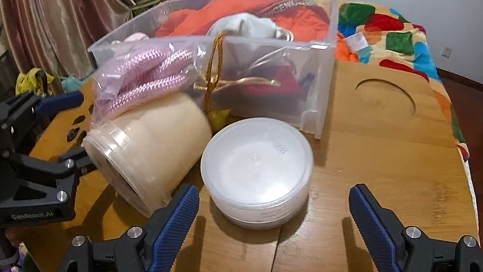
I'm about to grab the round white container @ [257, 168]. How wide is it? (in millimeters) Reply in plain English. The true width of the round white container @ [257, 168] is 61 mm.
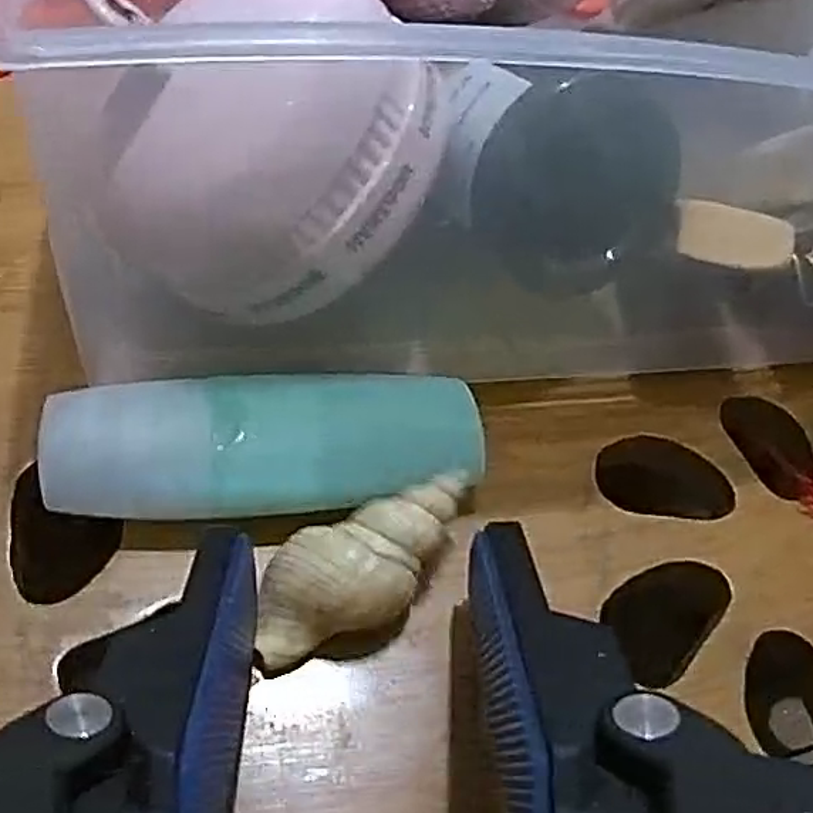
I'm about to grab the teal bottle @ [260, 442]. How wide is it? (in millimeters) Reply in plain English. The true width of the teal bottle @ [260, 442] is 22 mm.
